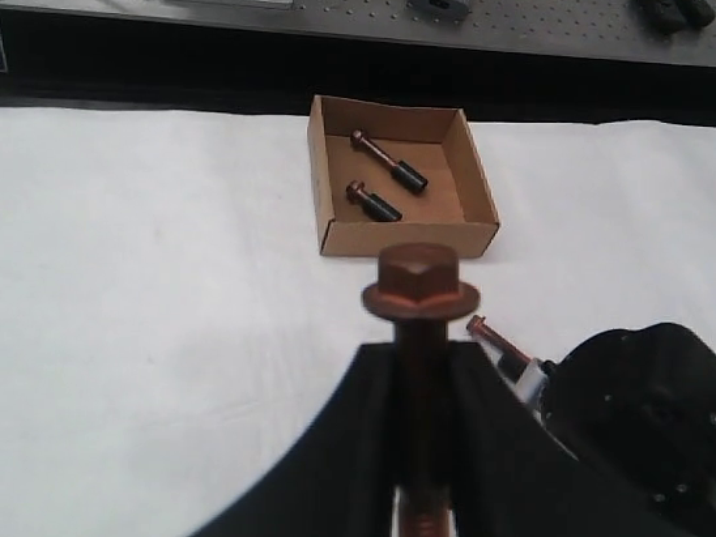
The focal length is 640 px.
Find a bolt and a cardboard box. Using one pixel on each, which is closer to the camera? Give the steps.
Bolt: pixel (417, 294), depth: about 10.5 cm
Cardboard box: pixel (429, 146), depth: about 66.9 cm
Compare the depths: 10.5 < 66.9
Closer to the camera: bolt
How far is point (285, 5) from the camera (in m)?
0.66
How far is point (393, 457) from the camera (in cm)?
10.5
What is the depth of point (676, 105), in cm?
87.9
